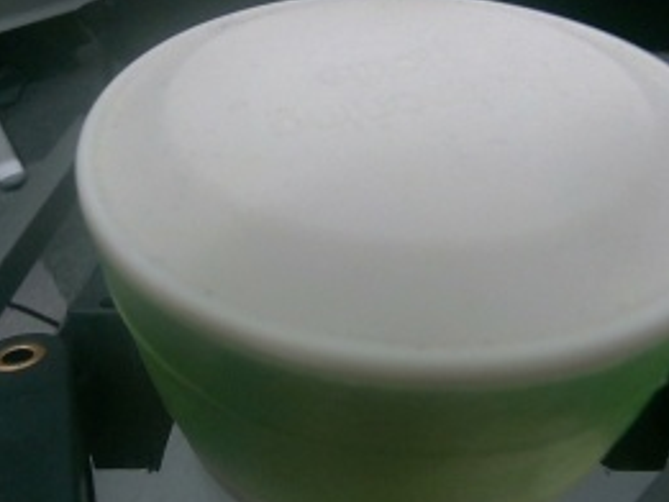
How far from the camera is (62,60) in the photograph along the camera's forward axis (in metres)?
1.803

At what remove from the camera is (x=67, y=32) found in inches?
71.53

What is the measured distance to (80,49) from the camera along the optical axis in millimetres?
1840

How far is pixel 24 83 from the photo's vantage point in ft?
5.647

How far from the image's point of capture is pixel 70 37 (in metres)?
1.829

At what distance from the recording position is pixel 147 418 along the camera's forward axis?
0.083 meters

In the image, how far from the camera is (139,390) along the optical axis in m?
0.082

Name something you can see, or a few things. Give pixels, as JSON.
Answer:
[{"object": "green jar", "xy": [411, 441]}, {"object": "white lid", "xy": [411, 172]}]
